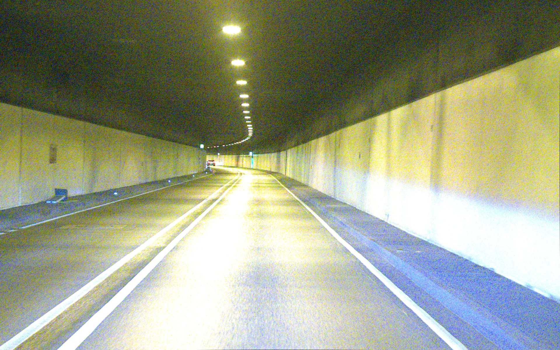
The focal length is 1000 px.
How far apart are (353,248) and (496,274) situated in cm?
596

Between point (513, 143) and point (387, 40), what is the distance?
1440cm

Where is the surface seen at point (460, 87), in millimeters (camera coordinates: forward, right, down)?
(16116, 2947, -1353)

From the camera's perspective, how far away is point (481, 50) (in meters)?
14.6

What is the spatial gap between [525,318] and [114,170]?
3455 cm

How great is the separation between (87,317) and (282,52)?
20.7m

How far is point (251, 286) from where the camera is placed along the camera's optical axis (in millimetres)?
12714

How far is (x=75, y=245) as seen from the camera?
18.2 metres

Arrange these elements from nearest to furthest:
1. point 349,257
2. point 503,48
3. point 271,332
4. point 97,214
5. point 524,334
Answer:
point 524,334, point 271,332, point 503,48, point 349,257, point 97,214

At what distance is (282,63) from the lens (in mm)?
33155

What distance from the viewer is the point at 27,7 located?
2182cm

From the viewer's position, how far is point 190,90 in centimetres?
4678

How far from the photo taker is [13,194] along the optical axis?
25801 millimetres

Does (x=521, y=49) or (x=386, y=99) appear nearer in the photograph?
(x=521, y=49)

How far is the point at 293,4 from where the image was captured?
821 inches

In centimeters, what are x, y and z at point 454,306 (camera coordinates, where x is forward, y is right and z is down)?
(1055, 186, 141)

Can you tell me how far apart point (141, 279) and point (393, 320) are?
441 centimetres

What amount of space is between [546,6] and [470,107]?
4.20 m

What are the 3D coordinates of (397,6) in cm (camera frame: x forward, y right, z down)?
(2103, 251, -344)

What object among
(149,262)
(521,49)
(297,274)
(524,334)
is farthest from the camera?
(149,262)

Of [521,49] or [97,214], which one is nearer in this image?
[521,49]

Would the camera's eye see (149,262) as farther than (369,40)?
No

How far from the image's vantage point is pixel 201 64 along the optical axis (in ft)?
111
